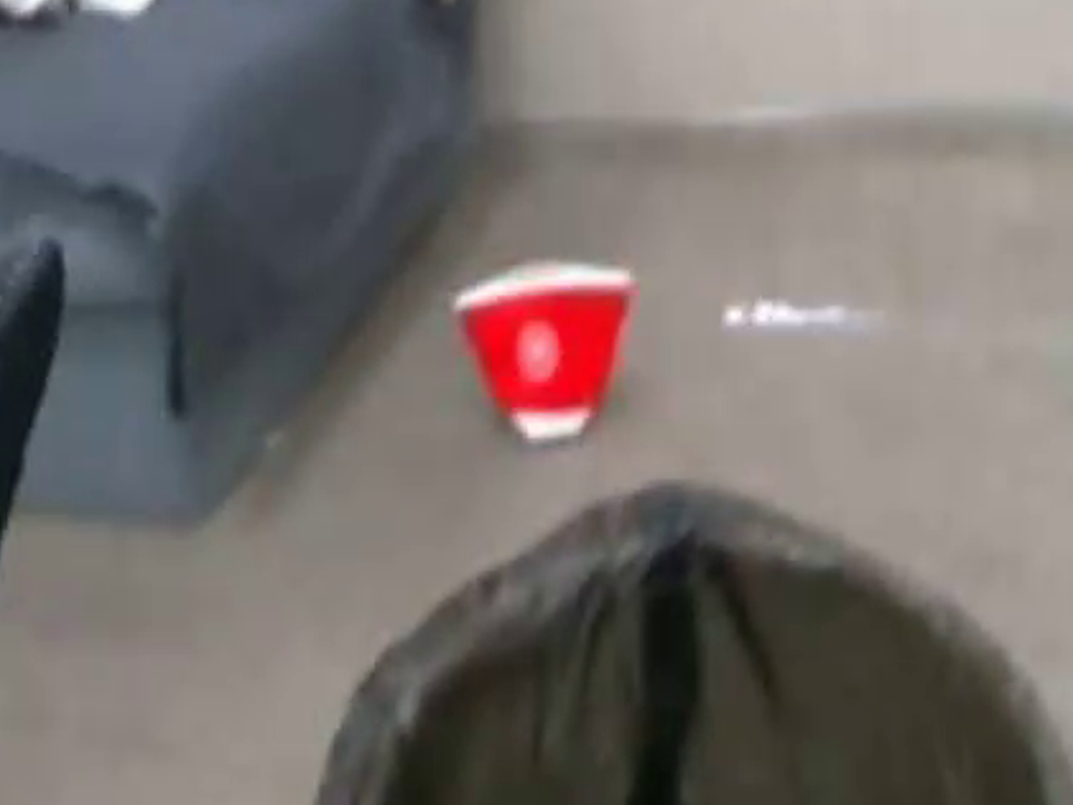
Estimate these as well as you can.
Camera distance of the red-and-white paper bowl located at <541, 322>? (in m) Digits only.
1.077
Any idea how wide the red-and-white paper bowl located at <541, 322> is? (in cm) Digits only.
12.8
